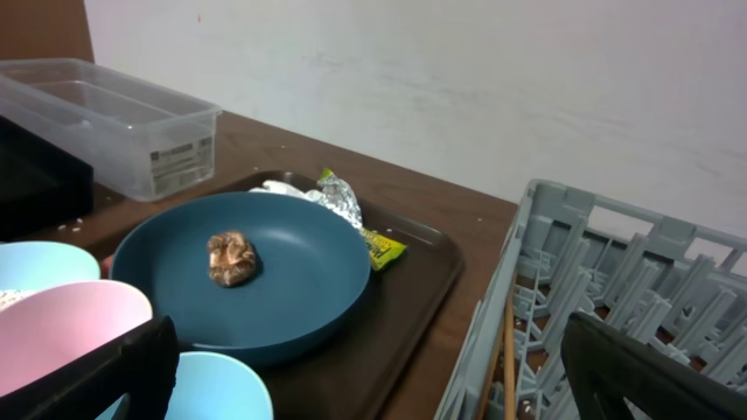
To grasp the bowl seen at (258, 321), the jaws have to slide left.
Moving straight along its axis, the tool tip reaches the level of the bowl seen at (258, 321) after 17.2 centimeters.
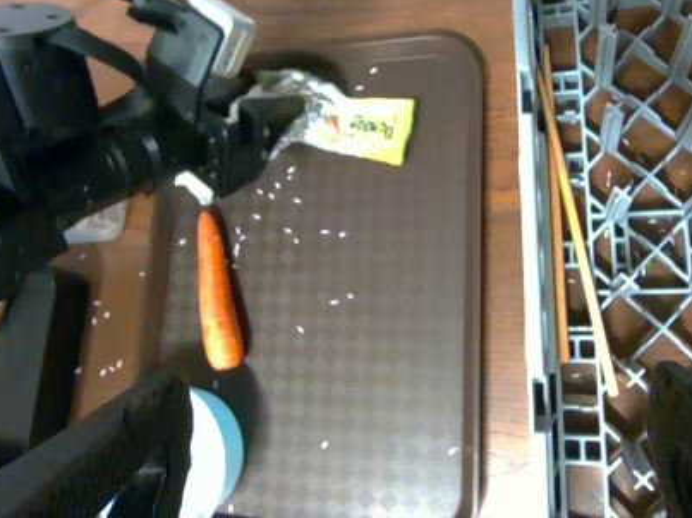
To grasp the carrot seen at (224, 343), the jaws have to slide left.
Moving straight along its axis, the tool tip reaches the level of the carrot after 29.0 centimeters.
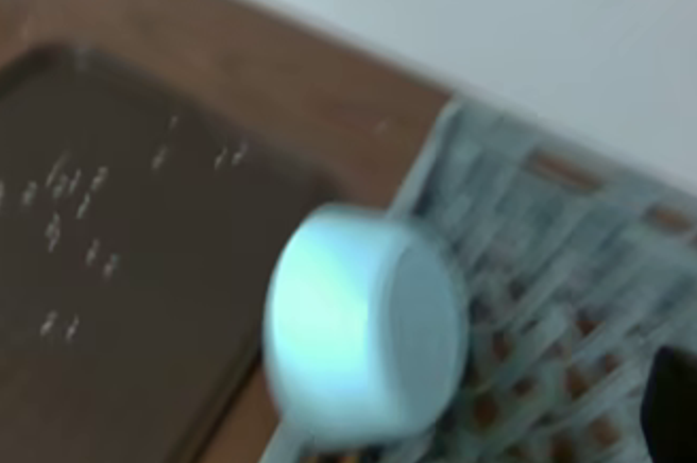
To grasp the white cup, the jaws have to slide right.
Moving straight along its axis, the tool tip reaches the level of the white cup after 16.6 centimeters.
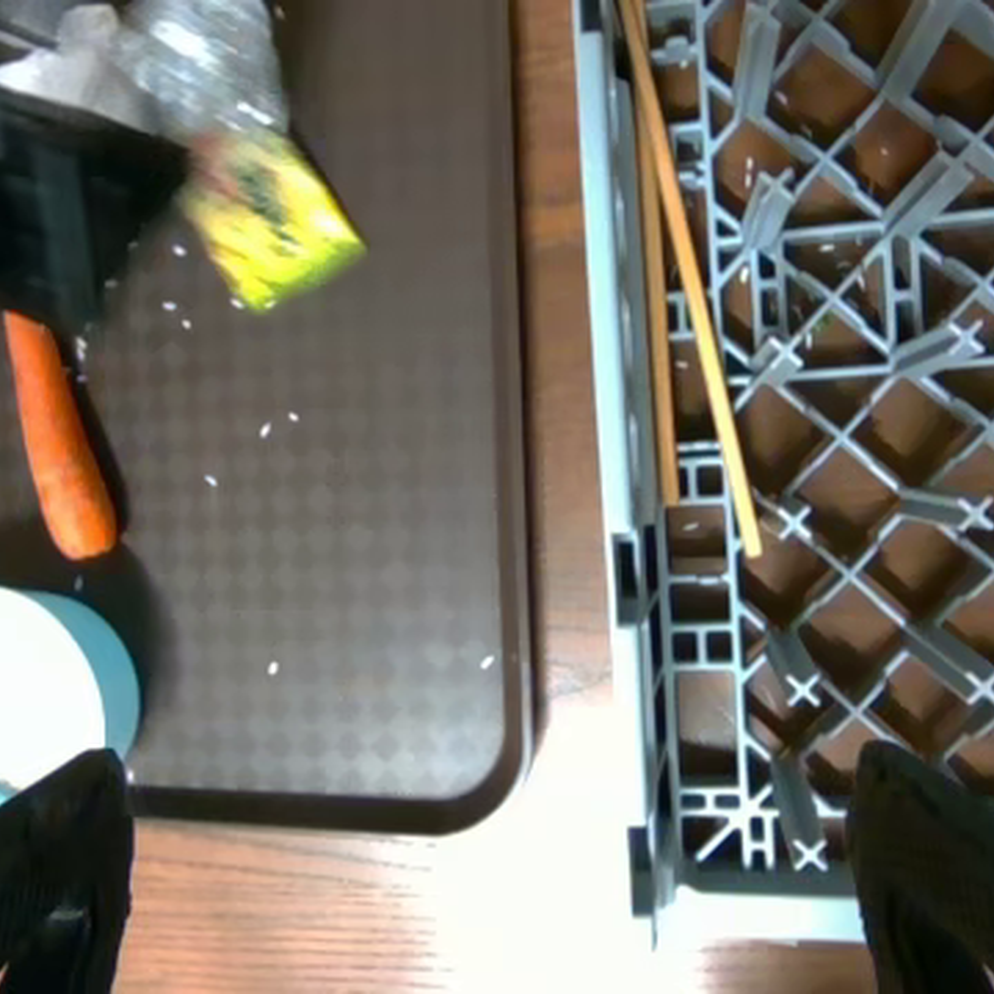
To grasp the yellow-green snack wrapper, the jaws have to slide left.
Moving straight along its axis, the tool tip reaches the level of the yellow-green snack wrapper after 33.9 centimeters.
